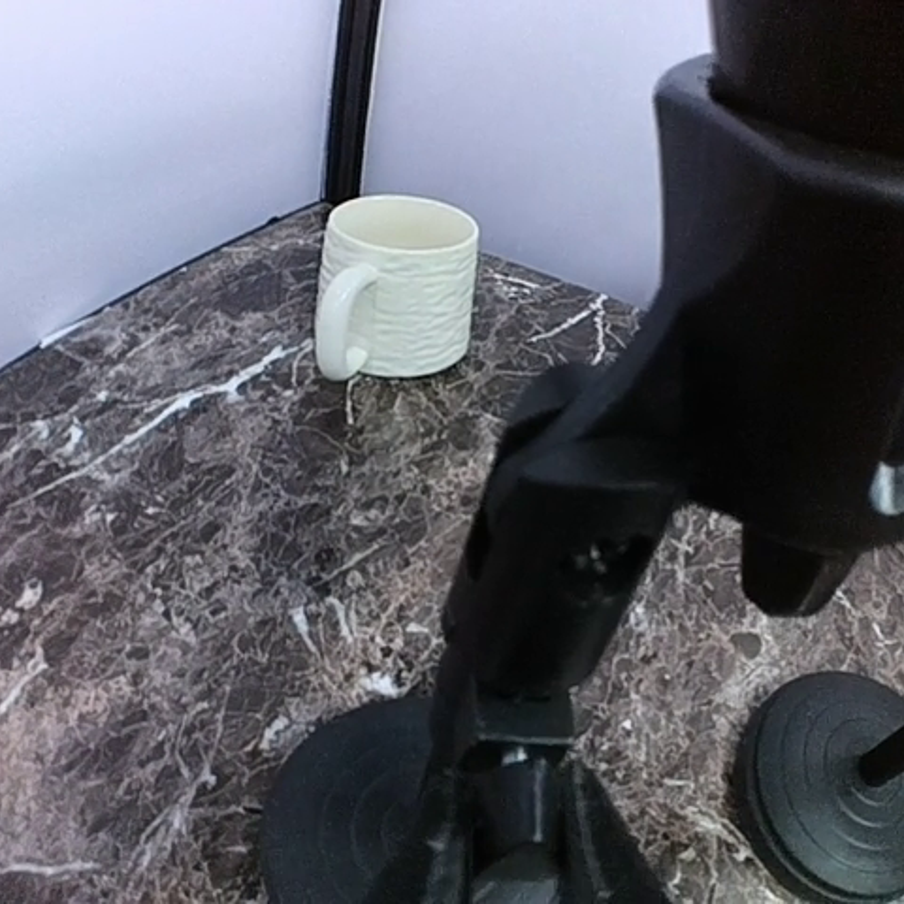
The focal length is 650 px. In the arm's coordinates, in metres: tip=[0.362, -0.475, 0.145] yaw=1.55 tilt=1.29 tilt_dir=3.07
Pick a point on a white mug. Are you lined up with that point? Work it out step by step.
White mug: pixel (400, 255)
Where the gripper would land, going straight down: (515, 797)
Offset right in the image: about -0.051 m
Offset up in the image: about 0.290 m
Image right, in the arm's axes = (cos(yaw), sin(yaw)) = (cos(1.55), sin(1.55)) = (0.021, 1.000)
Image up, in the arm's axes = (-sin(yaw), cos(yaw)) = (-1.000, 0.021)
Move = offset right * image right + offset up * image up = -0.051 * (0.021, 1.000) + 0.290 * (-1.000, 0.021) = (-0.291, -0.045) m
New position = tip + move = (0.362, -0.475) + (-0.291, -0.045) = (0.071, -0.520) m
Distance to move = sqrt((-0.291)^2 + (-0.045)^2) = 0.294 m
Lined up (within 0.02 m)? 0.294 >= 0.02, so no
